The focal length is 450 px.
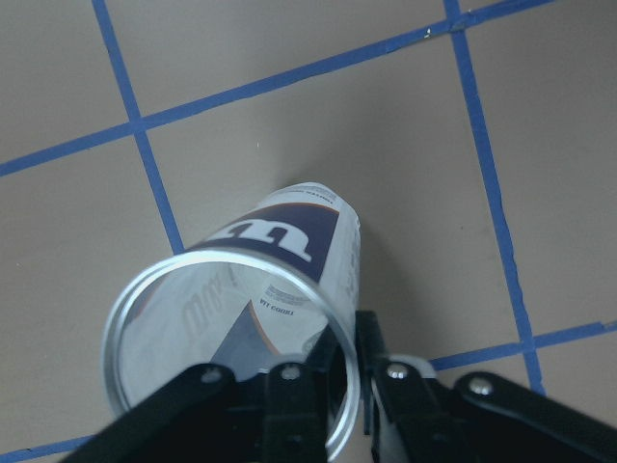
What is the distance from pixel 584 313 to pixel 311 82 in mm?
262

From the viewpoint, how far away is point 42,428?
0.388 metres

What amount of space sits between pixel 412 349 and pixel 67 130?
0.315 meters

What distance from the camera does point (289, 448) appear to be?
0.080 metres

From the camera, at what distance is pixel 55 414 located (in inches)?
15.15

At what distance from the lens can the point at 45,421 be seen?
38.7 cm

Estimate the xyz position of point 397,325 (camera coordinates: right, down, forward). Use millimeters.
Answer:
(62, 73, 345)

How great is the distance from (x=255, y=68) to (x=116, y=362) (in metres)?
0.238

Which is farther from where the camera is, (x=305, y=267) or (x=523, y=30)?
(x=523, y=30)

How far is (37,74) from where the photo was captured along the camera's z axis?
0.344m

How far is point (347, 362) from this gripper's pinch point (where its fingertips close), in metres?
0.019

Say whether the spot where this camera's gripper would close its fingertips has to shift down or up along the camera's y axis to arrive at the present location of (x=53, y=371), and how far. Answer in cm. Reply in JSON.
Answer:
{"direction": "down", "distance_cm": 8.1}

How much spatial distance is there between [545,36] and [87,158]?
34.6cm

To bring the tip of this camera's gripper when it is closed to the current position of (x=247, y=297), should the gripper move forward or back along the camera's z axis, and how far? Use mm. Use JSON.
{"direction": "forward", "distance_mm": 87}

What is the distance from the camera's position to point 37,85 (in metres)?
0.345

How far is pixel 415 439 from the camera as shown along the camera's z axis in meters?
0.084

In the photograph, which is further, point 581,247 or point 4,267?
point 4,267

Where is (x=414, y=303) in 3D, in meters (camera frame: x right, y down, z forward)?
(0.074, 0.055, 0.341)

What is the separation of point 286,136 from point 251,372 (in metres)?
0.193

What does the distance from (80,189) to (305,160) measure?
0.588 feet

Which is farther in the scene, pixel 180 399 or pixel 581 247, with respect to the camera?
pixel 581 247

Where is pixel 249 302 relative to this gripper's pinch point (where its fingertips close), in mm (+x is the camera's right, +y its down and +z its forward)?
(-48, 1, 86)

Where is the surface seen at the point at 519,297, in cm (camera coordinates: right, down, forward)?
(15.0, 5.0, 33.3)

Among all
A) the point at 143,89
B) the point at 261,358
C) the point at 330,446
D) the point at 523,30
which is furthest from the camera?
the point at 143,89

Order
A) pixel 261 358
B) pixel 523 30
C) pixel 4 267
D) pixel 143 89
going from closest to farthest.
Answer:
pixel 261 358, pixel 523 30, pixel 143 89, pixel 4 267

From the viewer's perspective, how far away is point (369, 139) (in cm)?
32.8

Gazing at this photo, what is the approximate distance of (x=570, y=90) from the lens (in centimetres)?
31.1
